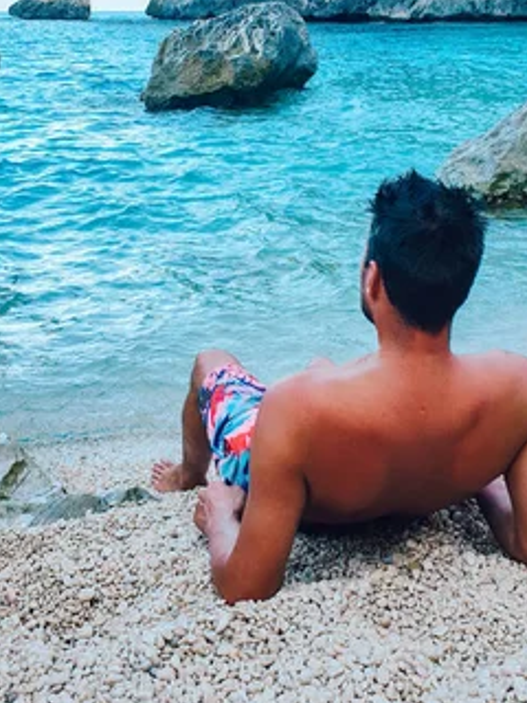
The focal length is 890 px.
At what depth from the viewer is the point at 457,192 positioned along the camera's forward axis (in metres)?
2.15

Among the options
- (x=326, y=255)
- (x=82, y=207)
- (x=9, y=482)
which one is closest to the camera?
(x=9, y=482)

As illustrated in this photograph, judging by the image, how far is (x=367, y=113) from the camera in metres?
17.6

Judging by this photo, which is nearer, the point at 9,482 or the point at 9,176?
the point at 9,482

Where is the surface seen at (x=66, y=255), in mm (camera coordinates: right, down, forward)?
(-2078, -1021, 9482)

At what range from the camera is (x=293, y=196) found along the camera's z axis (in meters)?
11.7

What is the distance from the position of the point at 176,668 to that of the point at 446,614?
684 mm

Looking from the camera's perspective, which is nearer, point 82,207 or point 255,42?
point 82,207

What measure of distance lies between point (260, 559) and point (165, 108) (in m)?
17.6

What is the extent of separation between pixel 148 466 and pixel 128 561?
6.64 feet

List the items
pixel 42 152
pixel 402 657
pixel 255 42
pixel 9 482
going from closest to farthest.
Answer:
pixel 402 657
pixel 9 482
pixel 42 152
pixel 255 42

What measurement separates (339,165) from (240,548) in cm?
1154

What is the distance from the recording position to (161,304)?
789 centimetres

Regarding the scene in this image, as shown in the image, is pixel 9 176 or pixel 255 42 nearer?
pixel 9 176

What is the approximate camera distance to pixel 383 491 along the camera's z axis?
240cm

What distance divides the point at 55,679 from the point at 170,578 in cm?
57

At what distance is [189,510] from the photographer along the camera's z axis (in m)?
3.21

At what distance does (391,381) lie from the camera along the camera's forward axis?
2202 mm

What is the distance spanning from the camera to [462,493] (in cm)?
251

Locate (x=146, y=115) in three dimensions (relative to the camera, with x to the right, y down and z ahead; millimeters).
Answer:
(-2462, -4945, 18400)

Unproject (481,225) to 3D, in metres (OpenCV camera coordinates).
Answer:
(0.55, -0.32, 2.20)

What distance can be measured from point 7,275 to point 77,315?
143 cm

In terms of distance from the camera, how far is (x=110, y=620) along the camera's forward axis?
2.42 metres
